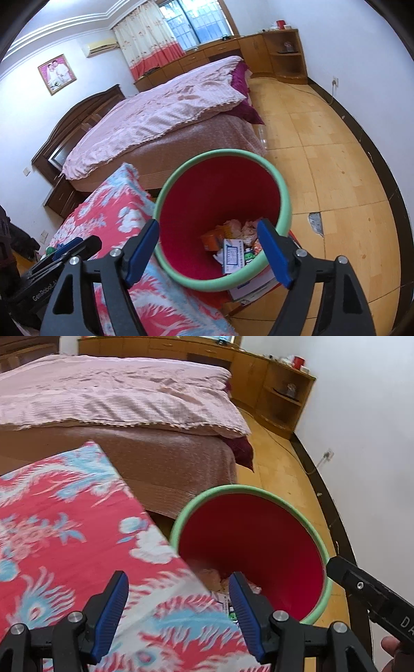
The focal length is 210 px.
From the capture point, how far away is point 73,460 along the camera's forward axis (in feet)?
0.94

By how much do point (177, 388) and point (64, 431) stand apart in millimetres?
478

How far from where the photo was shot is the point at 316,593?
0.854 feet

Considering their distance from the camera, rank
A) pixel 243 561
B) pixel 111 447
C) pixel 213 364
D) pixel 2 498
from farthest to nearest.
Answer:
pixel 213 364
pixel 111 447
pixel 243 561
pixel 2 498

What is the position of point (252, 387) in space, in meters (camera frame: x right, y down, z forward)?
(0.604, -1.473, 2.355)

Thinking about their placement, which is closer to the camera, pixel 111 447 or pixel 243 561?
pixel 243 561

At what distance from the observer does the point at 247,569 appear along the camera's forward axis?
0.47 meters

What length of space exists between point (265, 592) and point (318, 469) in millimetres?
1446

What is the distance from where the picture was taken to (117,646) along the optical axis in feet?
0.43

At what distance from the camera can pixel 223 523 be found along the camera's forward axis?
38.2 centimetres

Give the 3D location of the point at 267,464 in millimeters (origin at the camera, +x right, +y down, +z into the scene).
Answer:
(481, -317, 1630)

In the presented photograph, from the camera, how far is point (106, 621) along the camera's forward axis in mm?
70

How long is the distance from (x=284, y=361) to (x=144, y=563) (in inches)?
114.92

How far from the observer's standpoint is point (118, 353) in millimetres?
2238

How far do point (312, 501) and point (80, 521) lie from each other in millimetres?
1537

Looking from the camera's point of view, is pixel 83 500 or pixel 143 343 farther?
pixel 143 343

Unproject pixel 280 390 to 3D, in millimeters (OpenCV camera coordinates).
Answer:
(891, -1311, 2119)

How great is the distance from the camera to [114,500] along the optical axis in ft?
0.81

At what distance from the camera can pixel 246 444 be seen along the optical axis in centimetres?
70.8

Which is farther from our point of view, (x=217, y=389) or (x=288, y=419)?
(x=288, y=419)

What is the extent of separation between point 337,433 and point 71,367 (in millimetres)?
2172

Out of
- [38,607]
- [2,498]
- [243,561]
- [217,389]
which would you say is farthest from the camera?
[217,389]

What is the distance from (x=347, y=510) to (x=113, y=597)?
139.0 cm
